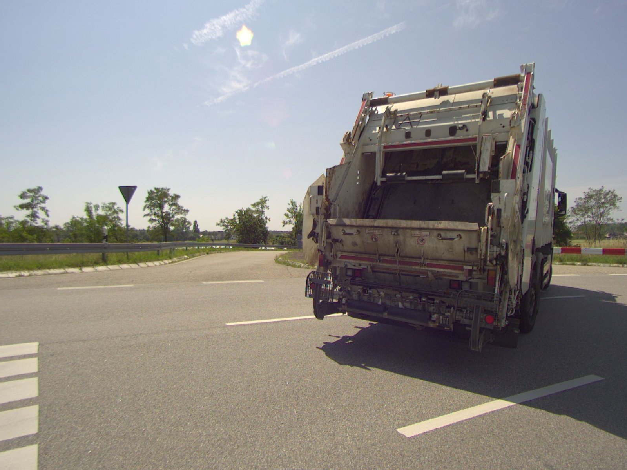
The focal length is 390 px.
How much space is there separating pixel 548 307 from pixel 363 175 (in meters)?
4.93

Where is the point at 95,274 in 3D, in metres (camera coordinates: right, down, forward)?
(-5.98, 1.04, 10.35)

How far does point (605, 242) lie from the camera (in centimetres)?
2401

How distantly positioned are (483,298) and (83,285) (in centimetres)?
811

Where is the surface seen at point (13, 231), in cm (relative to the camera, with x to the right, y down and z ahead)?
(-1994, -24, 2495)

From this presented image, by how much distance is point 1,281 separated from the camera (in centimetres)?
851

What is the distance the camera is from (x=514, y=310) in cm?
559

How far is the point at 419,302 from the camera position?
16.3ft

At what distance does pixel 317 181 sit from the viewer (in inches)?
206

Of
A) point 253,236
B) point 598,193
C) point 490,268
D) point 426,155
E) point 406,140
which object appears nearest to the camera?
point 490,268

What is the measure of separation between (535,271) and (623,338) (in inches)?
79.4

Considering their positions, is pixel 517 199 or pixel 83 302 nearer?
pixel 517 199

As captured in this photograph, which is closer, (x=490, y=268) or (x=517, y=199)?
(x=490, y=268)

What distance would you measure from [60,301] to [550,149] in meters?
10.6

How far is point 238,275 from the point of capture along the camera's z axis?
1064 centimetres

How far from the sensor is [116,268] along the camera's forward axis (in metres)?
12.2

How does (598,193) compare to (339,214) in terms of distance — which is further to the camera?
(598,193)

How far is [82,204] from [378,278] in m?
26.6

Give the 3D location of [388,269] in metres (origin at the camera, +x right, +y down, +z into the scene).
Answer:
(0.89, 0.39, 4.60)

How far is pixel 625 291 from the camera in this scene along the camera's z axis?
10265 millimetres

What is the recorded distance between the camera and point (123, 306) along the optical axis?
22.3ft

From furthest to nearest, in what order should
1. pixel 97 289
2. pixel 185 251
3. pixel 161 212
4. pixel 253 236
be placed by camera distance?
pixel 253 236 → pixel 161 212 → pixel 185 251 → pixel 97 289

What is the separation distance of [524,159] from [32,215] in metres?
31.2
